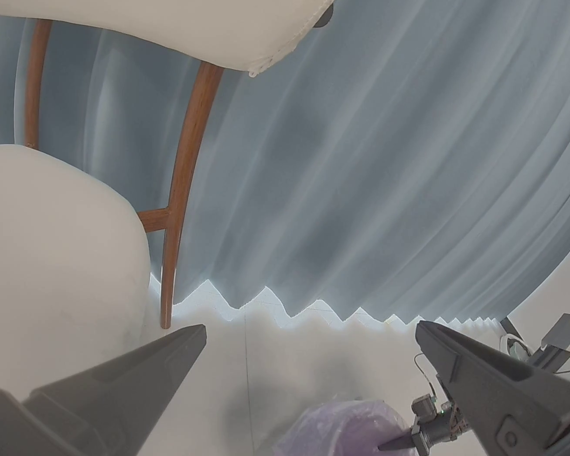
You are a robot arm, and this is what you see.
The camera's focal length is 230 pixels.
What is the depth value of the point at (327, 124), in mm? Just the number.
349
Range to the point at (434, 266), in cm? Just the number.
67
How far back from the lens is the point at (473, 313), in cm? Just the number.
108
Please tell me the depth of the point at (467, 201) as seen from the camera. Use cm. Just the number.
52
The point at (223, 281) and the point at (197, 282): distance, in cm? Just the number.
8
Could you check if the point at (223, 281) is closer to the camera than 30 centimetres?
no
